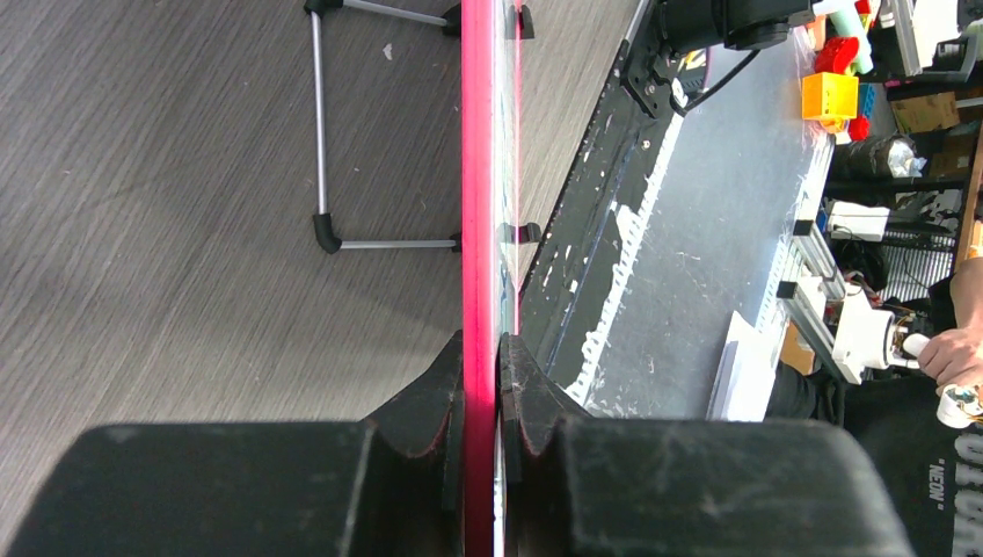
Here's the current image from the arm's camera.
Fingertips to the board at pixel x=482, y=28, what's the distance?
87 millimeters
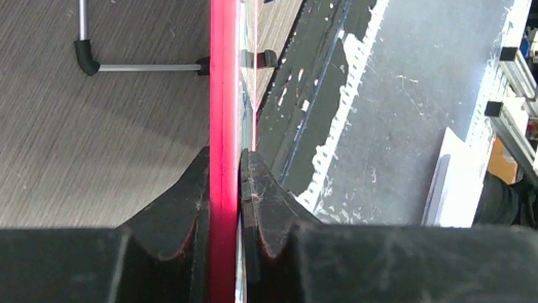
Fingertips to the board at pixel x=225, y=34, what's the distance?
66 millimeters
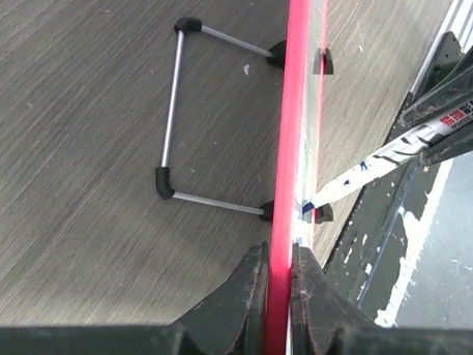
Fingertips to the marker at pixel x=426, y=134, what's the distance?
78 millimeters
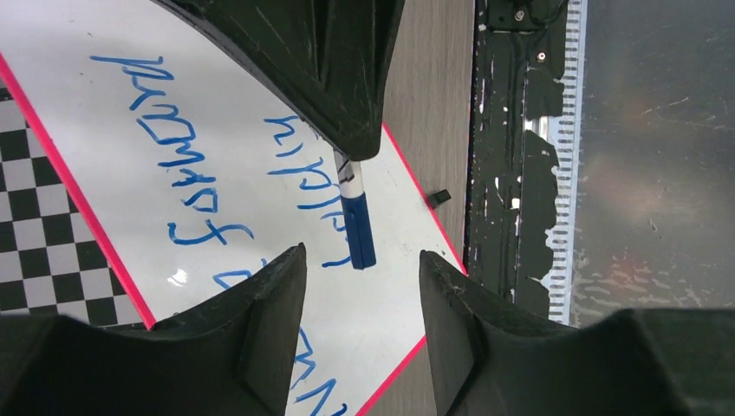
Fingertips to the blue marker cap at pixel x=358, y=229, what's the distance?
18 millimeters
